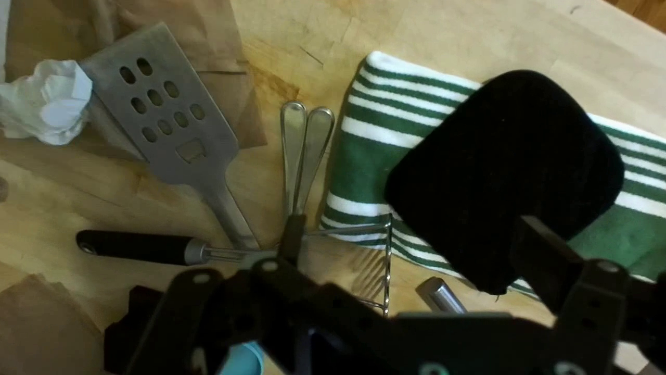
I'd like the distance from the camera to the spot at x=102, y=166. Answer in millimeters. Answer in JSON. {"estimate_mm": 363}
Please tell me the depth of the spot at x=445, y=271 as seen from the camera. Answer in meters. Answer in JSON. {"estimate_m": 0.363}
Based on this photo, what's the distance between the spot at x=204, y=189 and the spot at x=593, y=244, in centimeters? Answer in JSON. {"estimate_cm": 35.8}
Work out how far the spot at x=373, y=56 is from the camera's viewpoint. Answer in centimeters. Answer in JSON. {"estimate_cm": 29.8}
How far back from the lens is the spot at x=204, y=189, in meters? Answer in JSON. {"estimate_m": 0.363}
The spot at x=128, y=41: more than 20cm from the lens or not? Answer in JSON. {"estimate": true}
